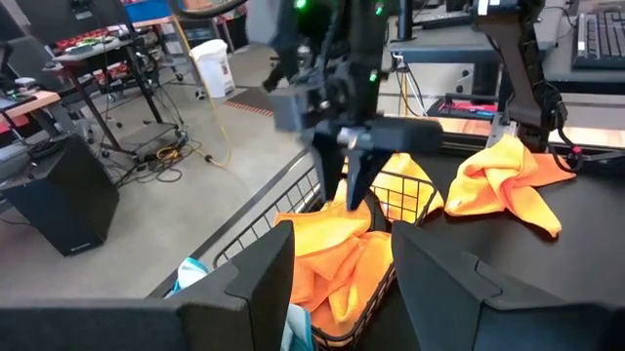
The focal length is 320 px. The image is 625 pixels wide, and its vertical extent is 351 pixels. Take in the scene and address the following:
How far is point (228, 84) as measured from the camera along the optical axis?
13.665 ft

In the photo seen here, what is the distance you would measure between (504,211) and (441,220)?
0.371 feet

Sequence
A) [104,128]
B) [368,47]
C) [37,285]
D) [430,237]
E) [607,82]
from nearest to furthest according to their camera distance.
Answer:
[430,237] < [368,47] < [607,82] < [37,285] < [104,128]

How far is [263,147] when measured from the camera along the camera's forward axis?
284.8 centimetres

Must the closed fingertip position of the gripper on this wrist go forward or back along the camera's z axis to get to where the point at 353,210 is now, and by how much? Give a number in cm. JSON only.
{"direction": "forward", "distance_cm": 21.1}

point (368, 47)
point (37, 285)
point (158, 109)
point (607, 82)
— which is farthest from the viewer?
point (158, 109)

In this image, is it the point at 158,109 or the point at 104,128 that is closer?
the point at 104,128

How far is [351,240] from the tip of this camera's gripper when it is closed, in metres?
0.385

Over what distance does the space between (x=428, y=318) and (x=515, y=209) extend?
0.571 m

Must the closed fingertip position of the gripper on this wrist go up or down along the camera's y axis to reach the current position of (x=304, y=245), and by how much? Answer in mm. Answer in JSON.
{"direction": "down", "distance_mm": 80}

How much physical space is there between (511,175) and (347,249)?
13.56 inches

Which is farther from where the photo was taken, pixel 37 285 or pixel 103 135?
pixel 103 135

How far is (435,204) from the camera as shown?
602mm

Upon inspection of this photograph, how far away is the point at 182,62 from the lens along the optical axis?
5.060 m

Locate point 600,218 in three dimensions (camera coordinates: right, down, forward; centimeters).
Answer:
(47.5, 6.7, 52.2)

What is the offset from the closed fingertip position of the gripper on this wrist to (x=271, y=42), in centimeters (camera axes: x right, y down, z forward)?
(-4.4, -12.6, 13.8)

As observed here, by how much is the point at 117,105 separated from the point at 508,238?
4.476 m

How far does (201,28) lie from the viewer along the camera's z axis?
15.167ft

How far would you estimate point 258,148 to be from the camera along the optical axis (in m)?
2.850

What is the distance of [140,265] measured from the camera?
6.205 feet

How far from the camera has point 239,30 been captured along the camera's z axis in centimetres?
572.9

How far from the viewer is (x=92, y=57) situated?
2.578 m

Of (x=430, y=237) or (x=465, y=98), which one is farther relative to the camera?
(x=465, y=98)

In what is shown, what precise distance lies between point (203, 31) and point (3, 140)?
9.660 ft

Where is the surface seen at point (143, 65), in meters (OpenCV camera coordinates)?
(-1.609, -1.054, 2.930)

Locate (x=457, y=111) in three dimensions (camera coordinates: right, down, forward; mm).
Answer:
(830, -391, 1840)

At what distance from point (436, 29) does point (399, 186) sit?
2.648 feet
